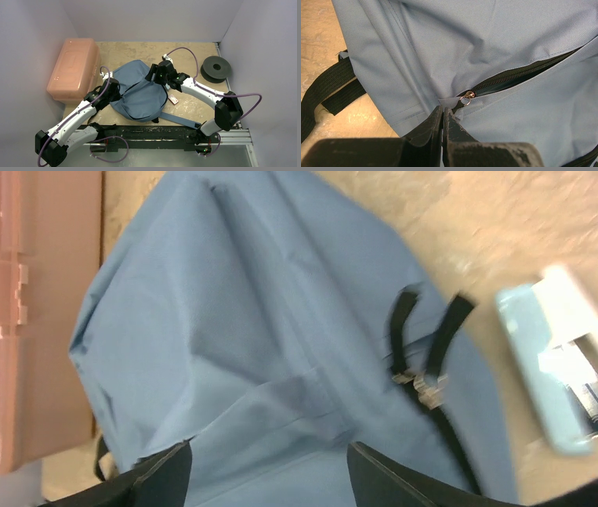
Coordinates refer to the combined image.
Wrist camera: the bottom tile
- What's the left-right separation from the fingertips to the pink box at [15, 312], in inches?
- left 11.3in
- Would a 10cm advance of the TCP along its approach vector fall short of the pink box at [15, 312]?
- yep
